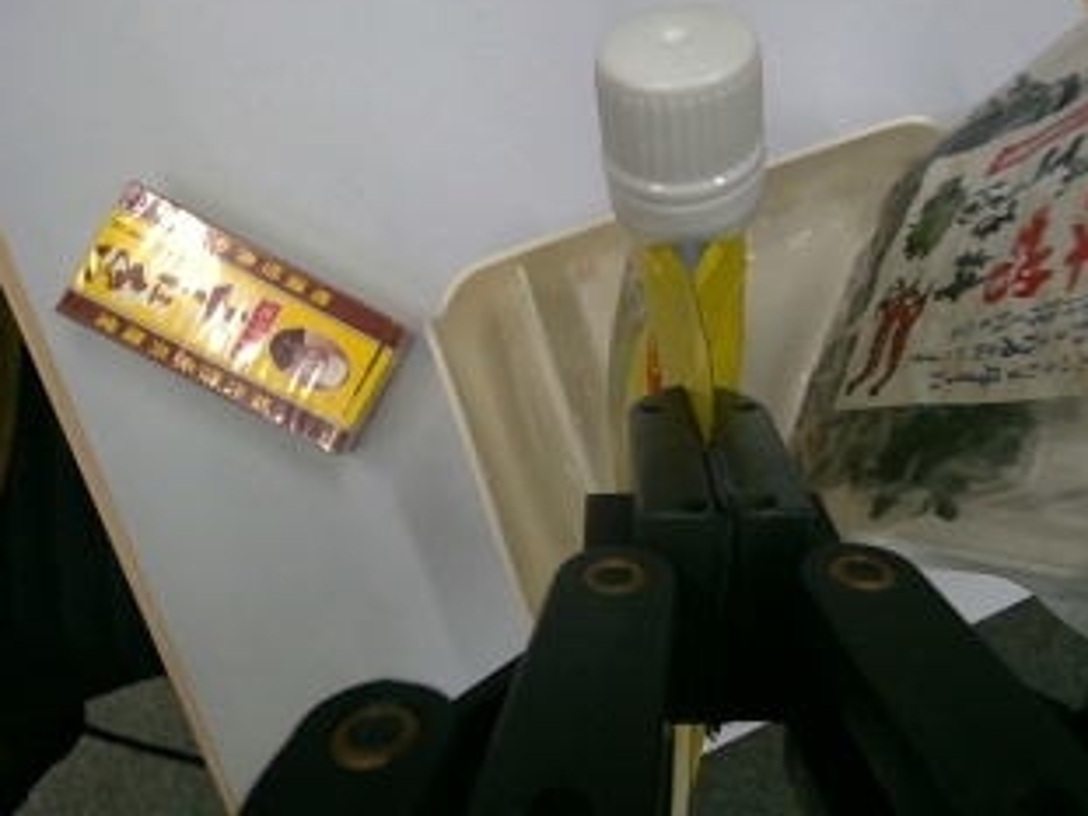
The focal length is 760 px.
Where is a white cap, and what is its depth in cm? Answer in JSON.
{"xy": [676, 71], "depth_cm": 8.6}
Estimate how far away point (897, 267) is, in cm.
26.1
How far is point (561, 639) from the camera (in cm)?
6.4
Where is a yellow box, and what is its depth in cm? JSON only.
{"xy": [190, 295], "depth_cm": 29.7}
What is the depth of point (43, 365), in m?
0.319
